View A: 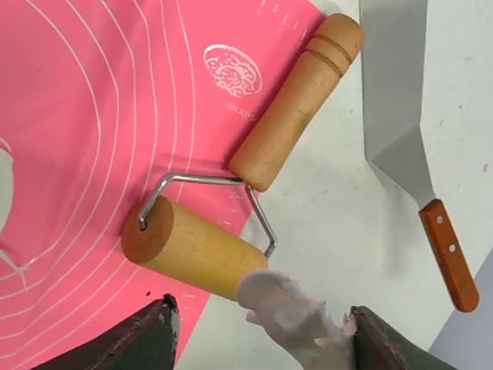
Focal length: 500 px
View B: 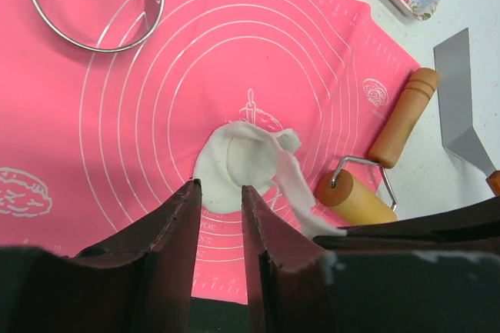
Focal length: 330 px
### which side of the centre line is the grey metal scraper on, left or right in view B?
Right

